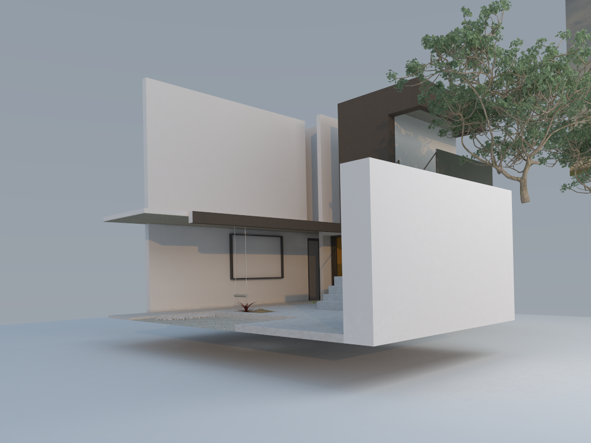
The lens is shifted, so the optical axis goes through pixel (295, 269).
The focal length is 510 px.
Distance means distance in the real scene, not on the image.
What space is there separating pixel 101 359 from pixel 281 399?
4979mm

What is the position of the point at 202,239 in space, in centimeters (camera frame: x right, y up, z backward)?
(-248, 82, -1364)

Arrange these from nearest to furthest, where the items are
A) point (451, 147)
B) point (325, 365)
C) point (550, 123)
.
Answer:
point (325, 365) < point (550, 123) < point (451, 147)

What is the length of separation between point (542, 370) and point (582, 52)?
21.7 feet

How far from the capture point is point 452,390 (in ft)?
21.7

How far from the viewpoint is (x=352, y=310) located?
656cm

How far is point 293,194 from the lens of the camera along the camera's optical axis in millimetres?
16028

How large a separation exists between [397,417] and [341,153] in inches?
414

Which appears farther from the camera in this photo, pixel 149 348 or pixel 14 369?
pixel 149 348

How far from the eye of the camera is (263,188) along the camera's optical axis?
49.7 ft

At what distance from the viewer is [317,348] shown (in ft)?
34.8

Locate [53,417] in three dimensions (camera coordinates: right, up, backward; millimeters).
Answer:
(-2722, -1668, -5729)

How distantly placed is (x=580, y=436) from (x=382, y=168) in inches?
146

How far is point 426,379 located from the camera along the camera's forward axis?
737cm

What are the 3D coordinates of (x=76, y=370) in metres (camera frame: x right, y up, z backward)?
(-3.74, -1.72, -8.70)

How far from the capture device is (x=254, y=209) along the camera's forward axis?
1491 centimetres

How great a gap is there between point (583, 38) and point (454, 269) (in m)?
5.16

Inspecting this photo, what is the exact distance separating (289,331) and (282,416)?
1974mm

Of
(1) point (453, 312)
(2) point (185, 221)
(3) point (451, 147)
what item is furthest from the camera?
(3) point (451, 147)

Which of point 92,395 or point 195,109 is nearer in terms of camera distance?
point 92,395

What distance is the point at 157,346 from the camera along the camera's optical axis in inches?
451

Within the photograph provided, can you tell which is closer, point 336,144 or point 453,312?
point 453,312

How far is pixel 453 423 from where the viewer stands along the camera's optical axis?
5200mm
